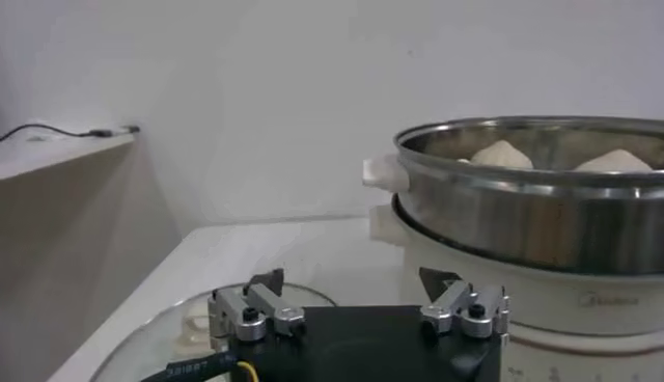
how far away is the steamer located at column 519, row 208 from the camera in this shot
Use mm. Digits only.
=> 240
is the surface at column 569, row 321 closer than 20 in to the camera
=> Yes.
